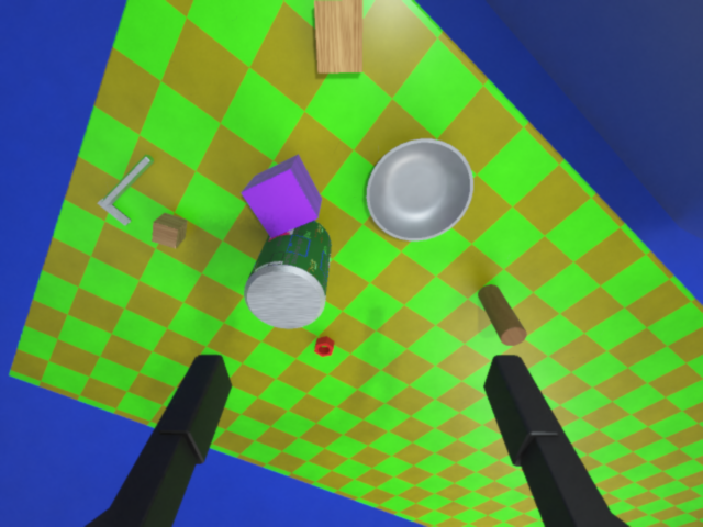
Question: How big is the gap between the gripper tips and the block located at <338, 35>, in centimeters? Use a full sentence.
Answer: The block located at <338, 35> lies roughly 26.4 cm from the fingertips.

Question: Would you say the block located at <283, 197> is left or right of the gripper? Use a full sentence.
Answer: The block located at <283, 197> lies to the gripper's left.

Question: Need the left-right offset of the hex key located at <123, 188> wrt the fingertips. (in centimeters) Use a full sentence.
Answer: The arm's lateral step to align the jaws with the hex key located at <123, 188> is 24.5 cm to the left.

Question: In which lateral direction, left or right, does the nut located at <326, 349> sit relative to the gripper? Use a full sentence.
Answer: Relative to the gripper, the nut located at <326, 349> is on the left.

